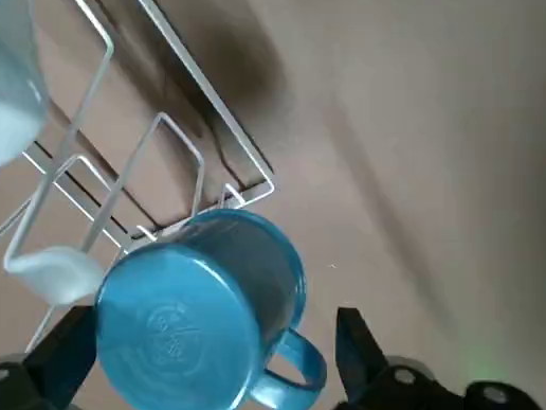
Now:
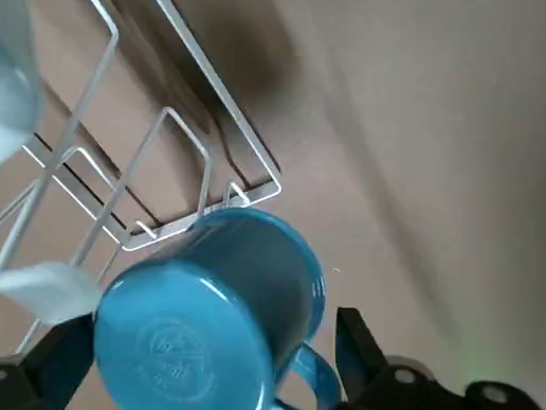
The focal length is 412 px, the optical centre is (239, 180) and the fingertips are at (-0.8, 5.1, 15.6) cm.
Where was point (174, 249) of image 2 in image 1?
[170, 239]
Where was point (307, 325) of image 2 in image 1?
[293, 312]
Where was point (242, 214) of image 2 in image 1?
[235, 214]
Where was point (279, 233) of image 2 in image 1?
[267, 233]
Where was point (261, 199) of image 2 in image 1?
[255, 199]
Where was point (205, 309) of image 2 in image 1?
[199, 289]
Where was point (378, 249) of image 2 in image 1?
[373, 248]
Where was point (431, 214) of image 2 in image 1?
[423, 213]
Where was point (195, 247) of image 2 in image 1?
[189, 237]
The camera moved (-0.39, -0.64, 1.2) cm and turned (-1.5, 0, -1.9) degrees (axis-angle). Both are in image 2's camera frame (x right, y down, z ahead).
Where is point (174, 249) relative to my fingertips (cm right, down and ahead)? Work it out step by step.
Match in image 1: (170, 239)
Lens distortion: small
With the camera's turn undone = (170, 239) rotated by (1.5, 0, 1.9) degrees = (168, 226)
Disparity in y = 226 - 249 = -23 px
Pixels from centre = 226 - 180 = 46 px
Depth = (focal length * move down - pixels from centre * move ahead) / disparity = (412 * (-0.64) - 46 * 1.2) / (-23) = (-263.68 - 55.2) / (-23) = -318.88 / (-23) = 13.9 cm
Right of the camera = (x - centre x) * depth / focal length = (174 - 239) * 13.9 / 412 = -2.2 cm
Down from the camera = (y - centre y) * depth / focal length = (249 - 180) * 13.9 / 412 = 2.3 cm
Offset = (right, down, depth) - fingertips = (-2.2, 2.3, 13.9) - (-0.8, 5.1, 15.6) = (-1.4, -2.8, -1.7) cm
Between the fingers? no
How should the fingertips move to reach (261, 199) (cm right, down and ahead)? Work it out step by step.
Match in image 1: (255, 199)
Lens distortion: small
With the camera's turn undone = (255, 199) rotated by (1.5, 0, 1.9) degrees = (255, 189)
Disparity in y = 189 - 199 = -10 px
Pixels from centre = 189 - 180 = 9 px
Depth = (focal length * move down - pixels from centre * move ahead) / disparity = (412 * (-0.64) - 9 * 1.2) / (-10) = (-263.68 - 10.8) / (-10) = -274.48 / (-10) = 27.4 cm
Right of the camera = (x - centre x) * depth / focal length = (261 - 239) * 27.4 / 412 = 1.5 cm
Down from the camera = (y - centre y) * depth / focal length = (199 - 180) * 27.4 / 412 = 1.3 cm
Offset = (right, down, depth) - fingertips = (1.5, 1.3, 27.4) - (-0.8, 5.1, 15.6) = (2.3, -3.8, 11.8) cm
Between the fingers? no
